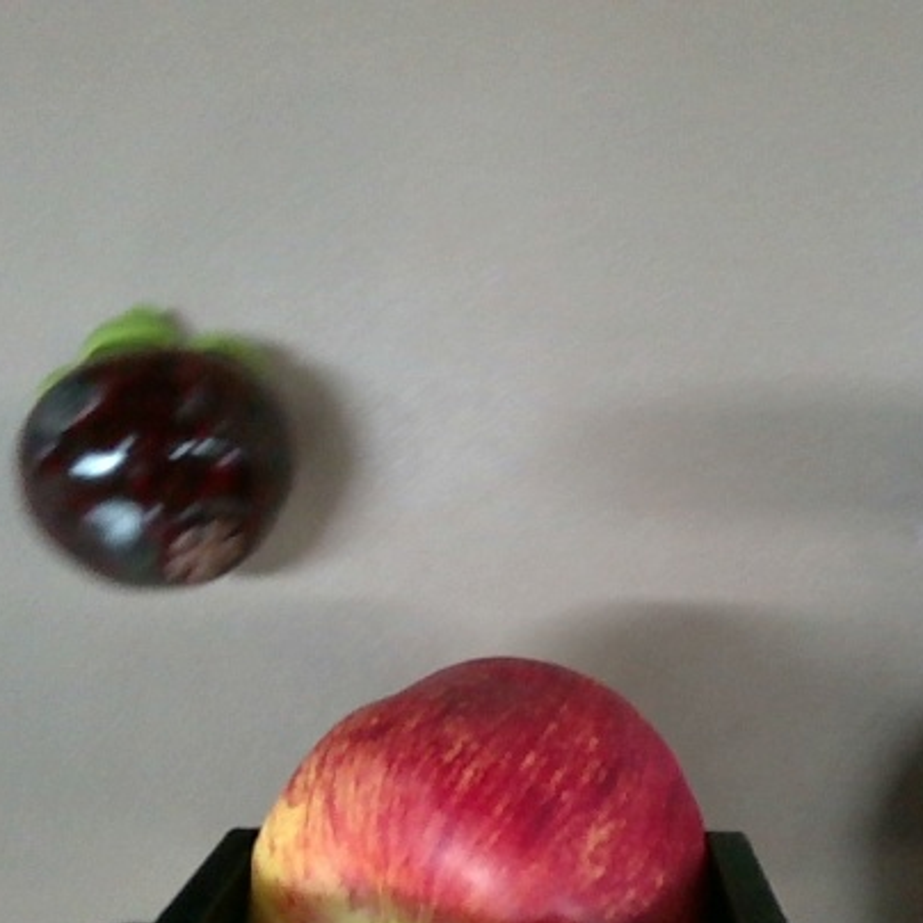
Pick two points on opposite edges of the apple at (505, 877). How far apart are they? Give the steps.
Real size ≈ 6.7 cm
Edges: (252, 877), (704, 877)
Size in the image = 704 - 252 = 452 px
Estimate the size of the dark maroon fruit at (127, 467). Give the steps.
Real size ≈ 5.9 cm
Edges: (19, 473), (290, 459)
Size in the image = √((290 - 19)² + (473 - 459)²) = 271 px
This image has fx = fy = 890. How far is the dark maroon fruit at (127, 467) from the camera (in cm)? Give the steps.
Depth = focal length × real size / size in the image = 890 × 5.9 / 271 = 19.4 cm
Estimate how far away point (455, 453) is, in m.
0.232
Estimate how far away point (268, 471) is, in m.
0.202
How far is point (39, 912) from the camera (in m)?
0.263
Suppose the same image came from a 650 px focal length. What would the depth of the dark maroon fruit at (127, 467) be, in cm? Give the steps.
Depth = focal length × real size / size in the image = 650 × 5.9 / 271 = 14.2 cm
